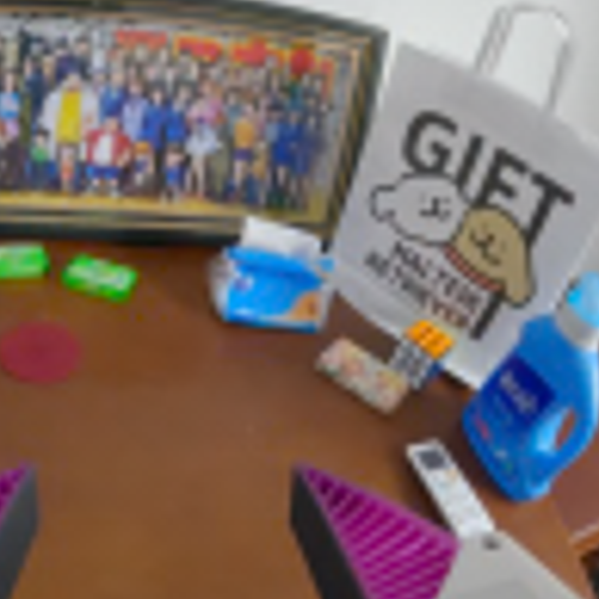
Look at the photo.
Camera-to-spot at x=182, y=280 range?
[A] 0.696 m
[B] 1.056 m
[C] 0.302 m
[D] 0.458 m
A
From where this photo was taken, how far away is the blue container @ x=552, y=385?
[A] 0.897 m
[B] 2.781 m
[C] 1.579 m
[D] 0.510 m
D
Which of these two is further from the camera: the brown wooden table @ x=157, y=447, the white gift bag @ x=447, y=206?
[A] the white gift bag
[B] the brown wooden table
A
